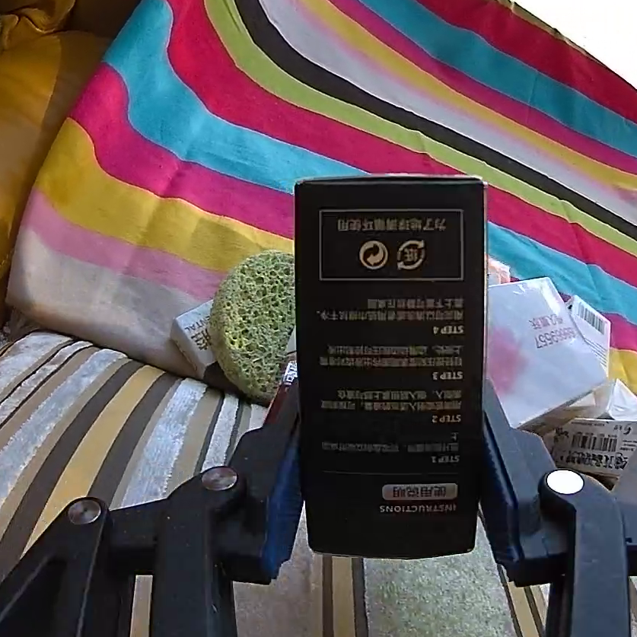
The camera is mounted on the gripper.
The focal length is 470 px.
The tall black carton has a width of 1.5in.
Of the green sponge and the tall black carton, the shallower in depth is the tall black carton.
